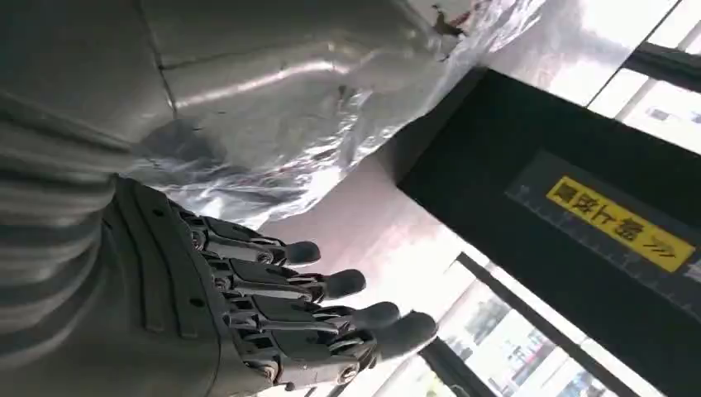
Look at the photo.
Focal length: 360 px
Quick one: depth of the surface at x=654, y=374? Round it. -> Depth: 22 centimetres.
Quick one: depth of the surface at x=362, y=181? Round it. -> Depth: 34 centimetres.
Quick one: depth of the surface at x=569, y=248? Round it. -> Depth: 27 centimetres.
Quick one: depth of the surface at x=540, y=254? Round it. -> Depth: 28 centimetres.
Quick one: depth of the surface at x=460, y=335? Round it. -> Depth: 253 centimetres.
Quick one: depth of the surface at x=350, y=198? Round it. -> Depth: 34 centimetres.
